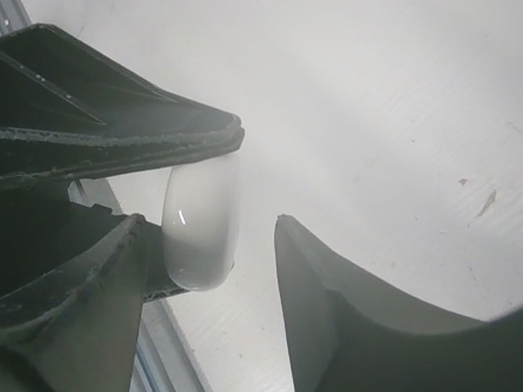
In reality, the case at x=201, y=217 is 2.3 cm wide.
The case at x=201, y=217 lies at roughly 13.2 cm from the camera.
